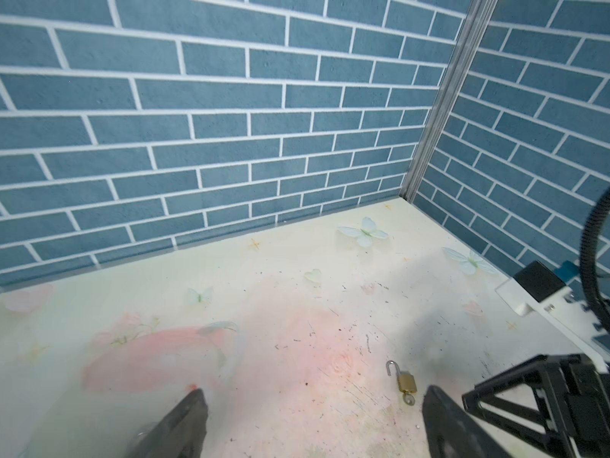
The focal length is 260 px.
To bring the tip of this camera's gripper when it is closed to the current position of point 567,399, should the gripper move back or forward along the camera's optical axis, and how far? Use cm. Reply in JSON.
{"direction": "forward", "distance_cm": 8.8}

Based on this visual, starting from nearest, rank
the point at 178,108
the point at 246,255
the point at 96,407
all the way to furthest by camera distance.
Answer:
the point at 96,407
the point at 178,108
the point at 246,255

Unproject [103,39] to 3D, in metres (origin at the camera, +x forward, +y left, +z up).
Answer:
(0.325, 0.233, 0.205)

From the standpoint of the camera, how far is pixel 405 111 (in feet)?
2.04

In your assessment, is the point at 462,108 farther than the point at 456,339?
Yes

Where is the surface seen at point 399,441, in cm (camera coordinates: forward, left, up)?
(28.3, -11.3, -23.5)

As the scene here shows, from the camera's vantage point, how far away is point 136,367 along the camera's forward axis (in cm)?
31.7

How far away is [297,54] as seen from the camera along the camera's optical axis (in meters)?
0.44

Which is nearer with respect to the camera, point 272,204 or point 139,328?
point 139,328

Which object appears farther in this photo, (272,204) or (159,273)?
(272,204)

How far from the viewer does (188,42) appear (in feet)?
1.19

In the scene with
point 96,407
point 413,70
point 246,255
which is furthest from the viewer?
point 413,70

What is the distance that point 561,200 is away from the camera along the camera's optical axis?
1.609 ft

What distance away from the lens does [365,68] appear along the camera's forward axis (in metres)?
0.51

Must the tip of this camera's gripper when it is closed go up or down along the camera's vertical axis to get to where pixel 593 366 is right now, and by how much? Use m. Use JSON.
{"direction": "down", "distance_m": 0.044}

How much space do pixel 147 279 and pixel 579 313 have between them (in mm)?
543

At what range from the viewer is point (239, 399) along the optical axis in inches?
11.85

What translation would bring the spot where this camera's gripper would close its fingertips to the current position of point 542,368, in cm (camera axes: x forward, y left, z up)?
(10.2, -18.9, -4.6)

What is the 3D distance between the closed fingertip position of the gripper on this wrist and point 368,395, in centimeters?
28.3

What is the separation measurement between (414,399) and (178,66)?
0.52 meters

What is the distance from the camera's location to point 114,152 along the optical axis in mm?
386

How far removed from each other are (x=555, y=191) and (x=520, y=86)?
206 millimetres

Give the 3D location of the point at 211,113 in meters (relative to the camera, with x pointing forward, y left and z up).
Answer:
(0.421, 0.146, 0.165)

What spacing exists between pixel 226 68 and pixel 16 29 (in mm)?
212

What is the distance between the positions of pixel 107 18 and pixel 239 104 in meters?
0.17

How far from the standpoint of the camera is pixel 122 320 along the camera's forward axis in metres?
0.36

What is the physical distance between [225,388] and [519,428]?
11.95 inches
